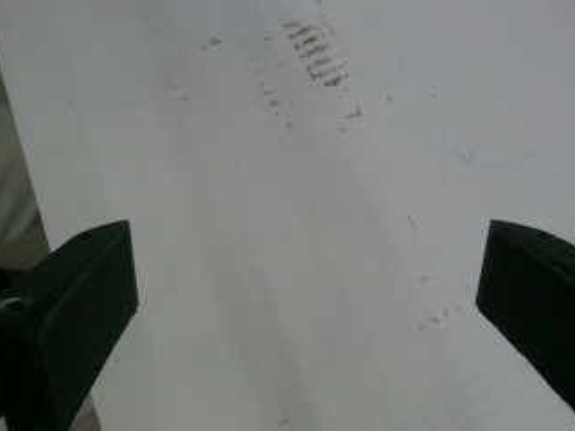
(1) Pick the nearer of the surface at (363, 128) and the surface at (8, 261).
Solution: The surface at (363, 128)
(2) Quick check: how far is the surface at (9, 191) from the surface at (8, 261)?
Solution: 15.6 centimetres
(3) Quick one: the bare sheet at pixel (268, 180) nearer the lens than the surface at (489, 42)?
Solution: Yes
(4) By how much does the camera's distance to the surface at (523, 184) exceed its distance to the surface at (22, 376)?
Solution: 25.2 centimetres
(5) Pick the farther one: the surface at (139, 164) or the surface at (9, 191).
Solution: The surface at (9, 191)
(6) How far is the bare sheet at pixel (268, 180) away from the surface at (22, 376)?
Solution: 23.5 centimetres
